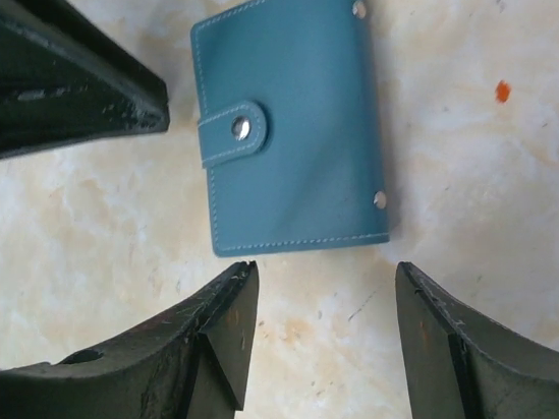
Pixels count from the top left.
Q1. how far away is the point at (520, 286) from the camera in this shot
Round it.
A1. 6 in

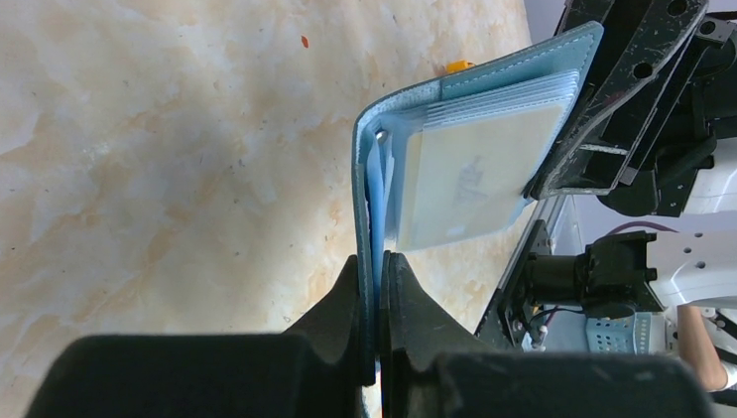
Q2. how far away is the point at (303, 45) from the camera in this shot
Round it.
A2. 10 in

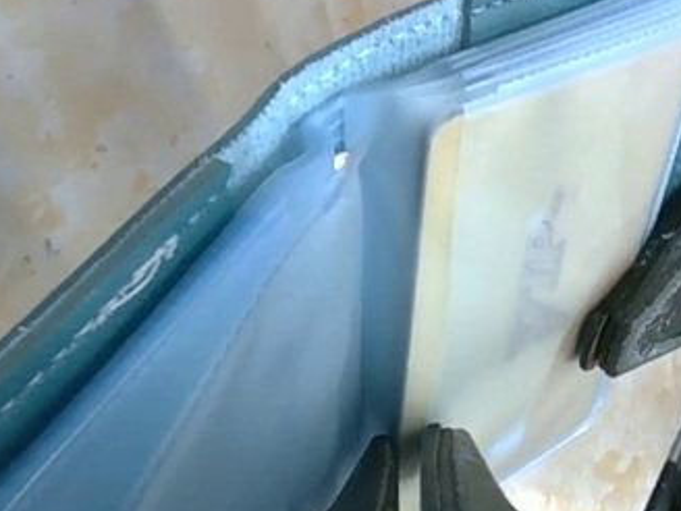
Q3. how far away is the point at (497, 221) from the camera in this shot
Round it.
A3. 5 in

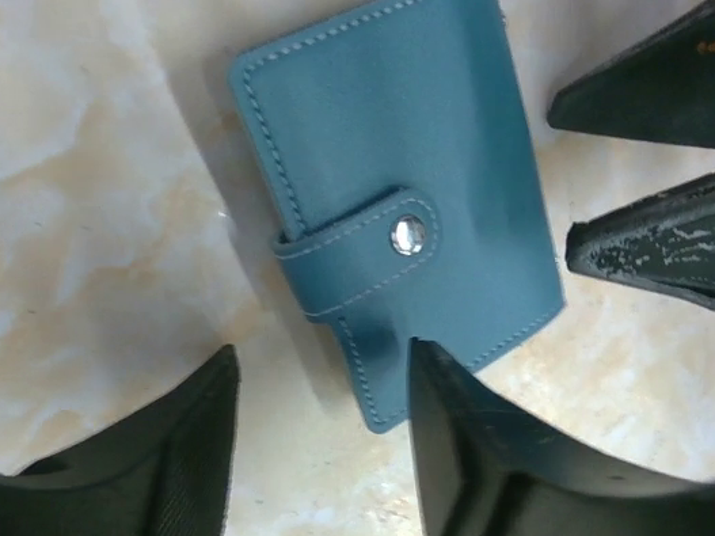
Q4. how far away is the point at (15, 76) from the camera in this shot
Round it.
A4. 5 in

